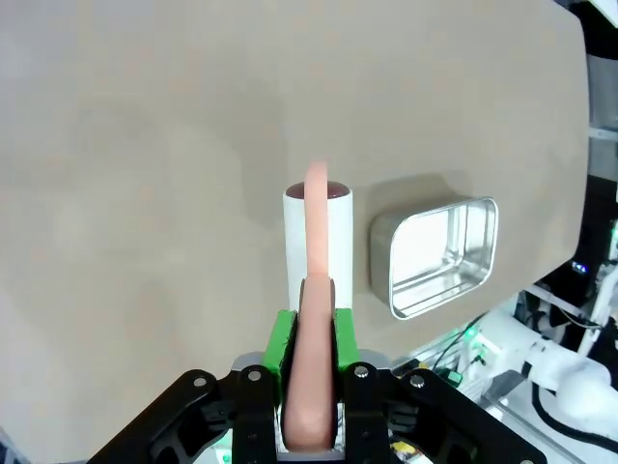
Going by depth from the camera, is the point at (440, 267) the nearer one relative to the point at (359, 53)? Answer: No.
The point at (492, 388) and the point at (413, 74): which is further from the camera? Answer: point at (492, 388)
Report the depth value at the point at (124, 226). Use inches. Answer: 11.4
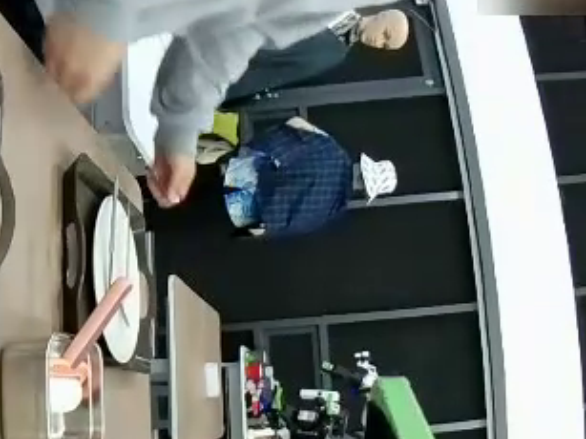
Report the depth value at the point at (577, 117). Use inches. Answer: 158.5
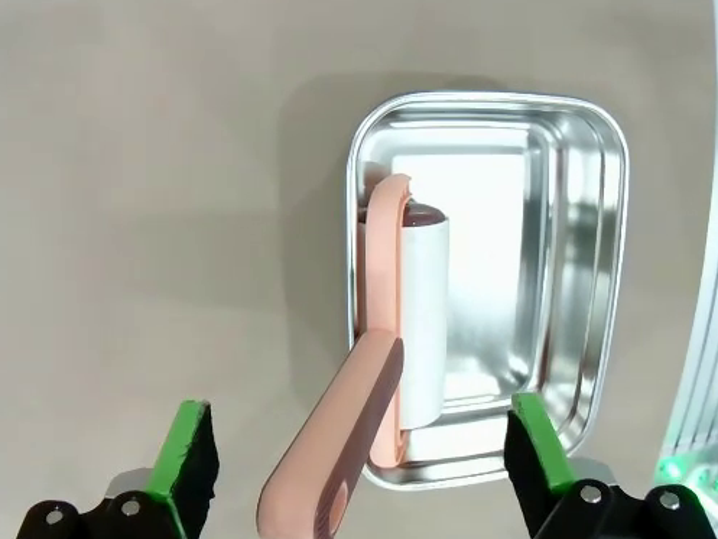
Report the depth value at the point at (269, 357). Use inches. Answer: 10.7
